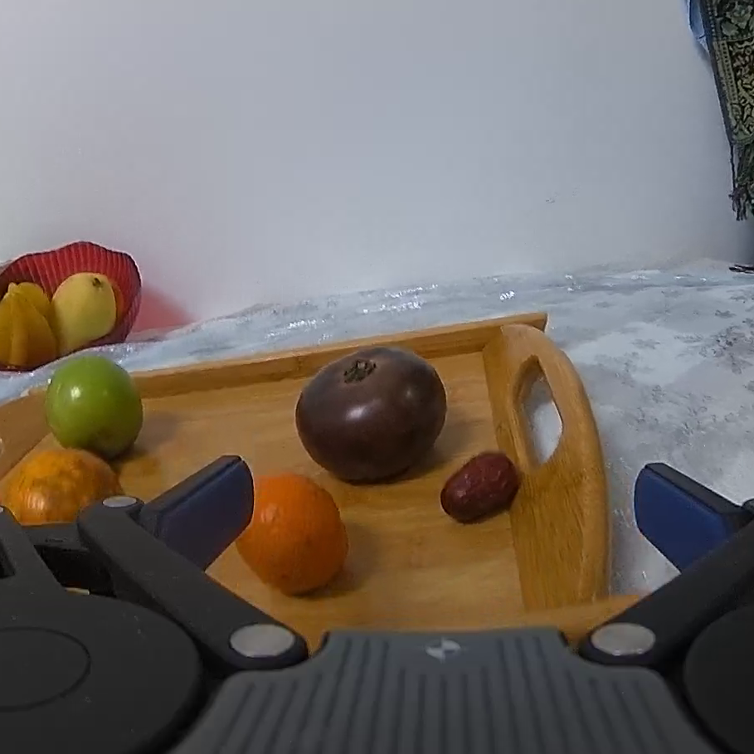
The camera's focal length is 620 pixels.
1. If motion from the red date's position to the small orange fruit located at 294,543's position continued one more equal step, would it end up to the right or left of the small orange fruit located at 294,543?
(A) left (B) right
A
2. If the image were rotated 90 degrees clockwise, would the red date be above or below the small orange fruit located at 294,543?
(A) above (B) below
B
